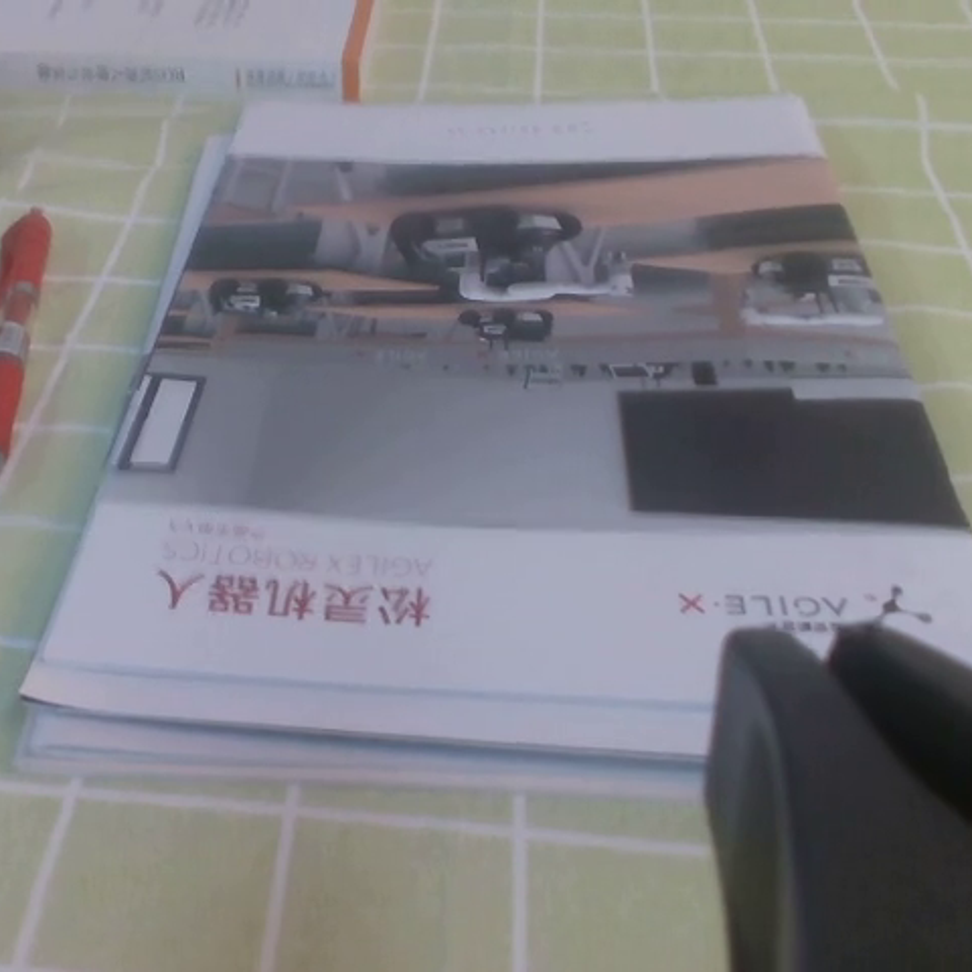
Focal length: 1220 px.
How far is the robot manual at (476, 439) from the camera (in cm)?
32.0
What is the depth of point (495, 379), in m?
0.347
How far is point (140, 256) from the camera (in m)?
0.418
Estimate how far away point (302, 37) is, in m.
0.510
